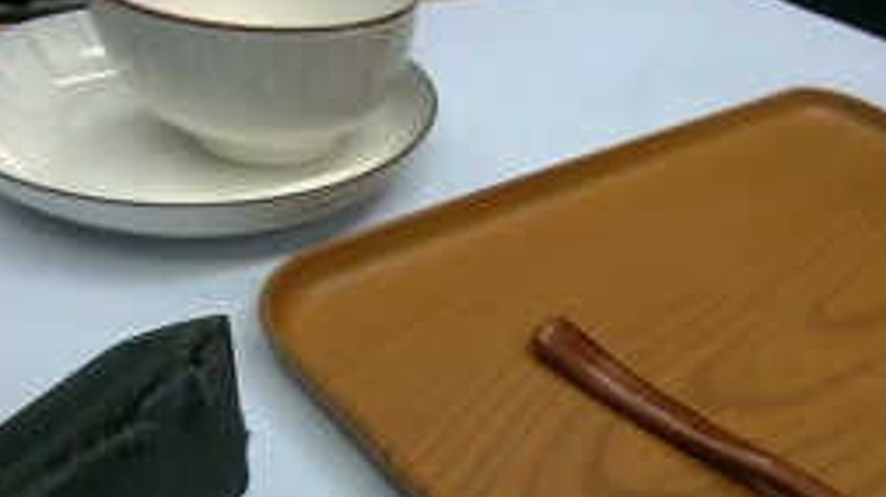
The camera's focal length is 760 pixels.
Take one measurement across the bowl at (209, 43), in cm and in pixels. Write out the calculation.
Actual size ≈ 10.2 cm
Edge pixels: (101, 35), (408, 59)
Size in pixels = √((408 − 101)² + (59 − 35)²) = 308 px
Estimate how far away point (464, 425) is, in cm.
21.5
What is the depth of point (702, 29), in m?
0.556
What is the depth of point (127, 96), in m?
0.321
